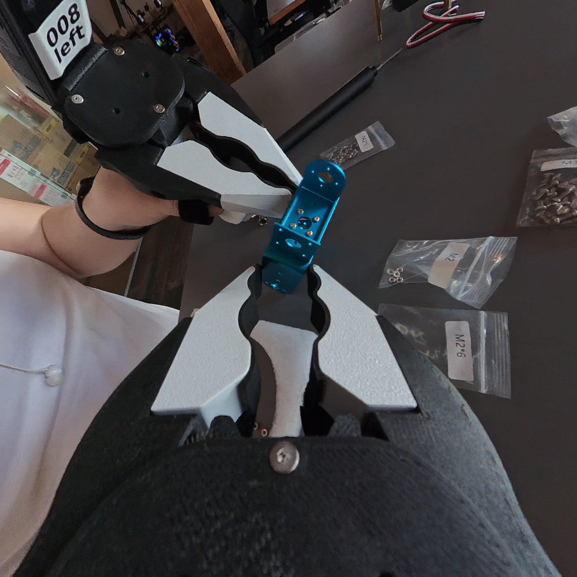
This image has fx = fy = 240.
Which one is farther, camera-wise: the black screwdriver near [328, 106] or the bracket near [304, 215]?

It's the black screwdriver.

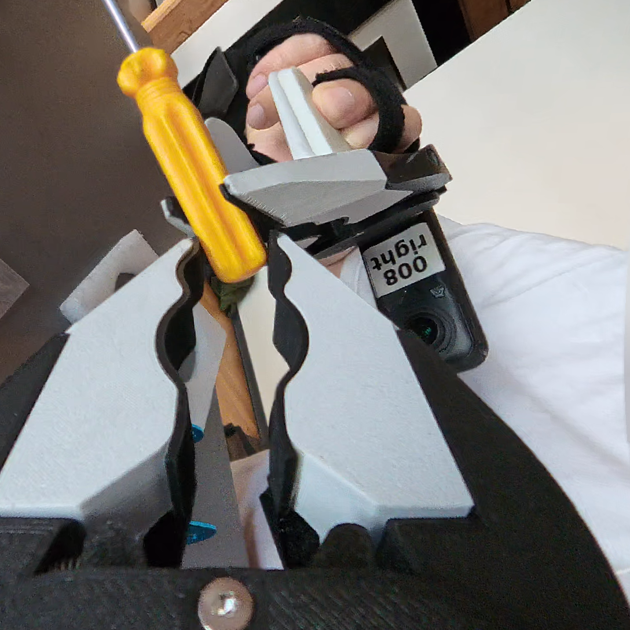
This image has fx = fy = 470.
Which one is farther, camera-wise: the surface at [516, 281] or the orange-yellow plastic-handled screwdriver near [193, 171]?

It's the surface at [516, 281].

